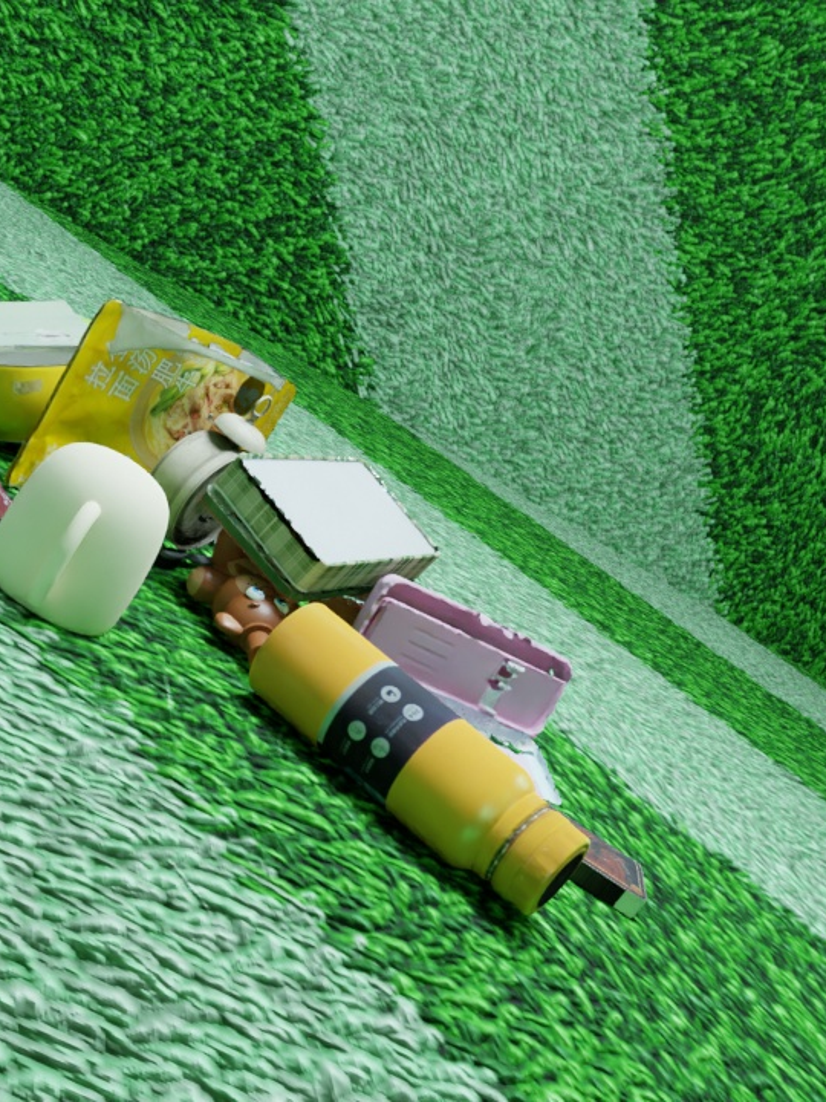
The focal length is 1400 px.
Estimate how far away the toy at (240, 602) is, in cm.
102.3
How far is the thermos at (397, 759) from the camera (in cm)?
89.4
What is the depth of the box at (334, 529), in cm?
108.3
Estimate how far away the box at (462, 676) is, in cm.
109.0
